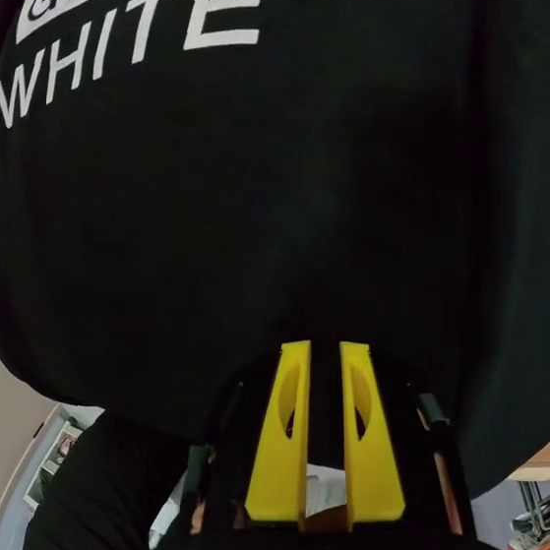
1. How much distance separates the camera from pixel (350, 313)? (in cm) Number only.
15.1
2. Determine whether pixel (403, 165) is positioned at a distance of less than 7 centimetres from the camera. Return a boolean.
False
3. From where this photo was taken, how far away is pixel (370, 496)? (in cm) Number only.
4.7
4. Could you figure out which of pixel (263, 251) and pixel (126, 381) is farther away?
pixel (126, 381)
